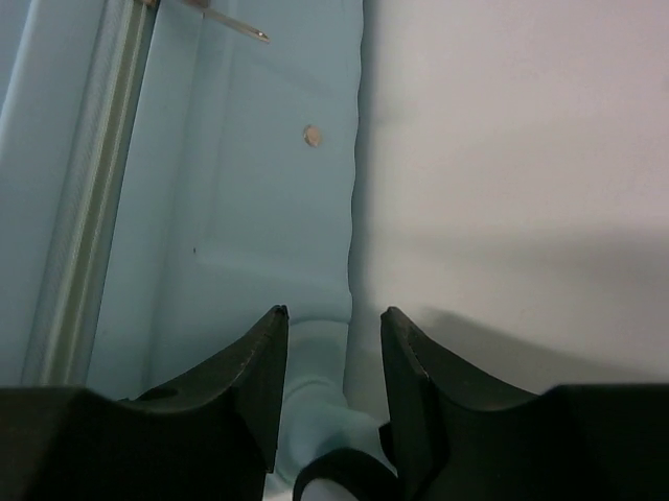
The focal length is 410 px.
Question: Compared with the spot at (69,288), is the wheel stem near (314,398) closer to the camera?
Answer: Nope.

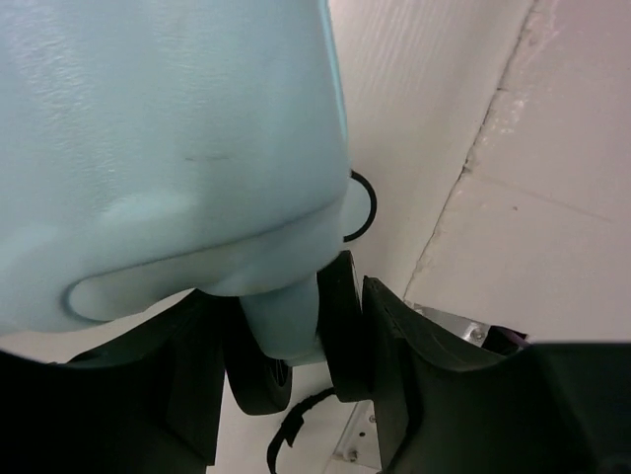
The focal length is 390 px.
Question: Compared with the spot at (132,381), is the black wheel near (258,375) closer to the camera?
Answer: Nope.

